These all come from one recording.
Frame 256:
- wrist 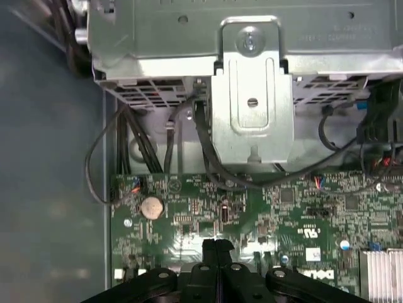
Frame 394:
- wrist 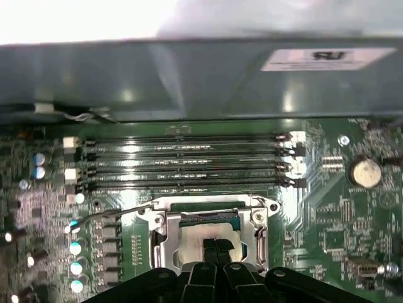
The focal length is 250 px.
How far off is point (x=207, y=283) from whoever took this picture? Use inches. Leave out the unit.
3.8
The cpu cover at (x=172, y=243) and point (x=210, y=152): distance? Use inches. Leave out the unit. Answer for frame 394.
2.6
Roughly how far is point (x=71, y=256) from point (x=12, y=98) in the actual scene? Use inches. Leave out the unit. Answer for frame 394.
4.6
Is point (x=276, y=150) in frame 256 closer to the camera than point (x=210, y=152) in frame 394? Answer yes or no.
Yes
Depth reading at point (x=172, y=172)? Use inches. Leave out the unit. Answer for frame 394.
6.9
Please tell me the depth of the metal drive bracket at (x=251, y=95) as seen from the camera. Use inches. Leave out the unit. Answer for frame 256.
5.8
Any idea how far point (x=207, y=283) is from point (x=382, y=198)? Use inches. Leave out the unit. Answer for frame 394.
6.2
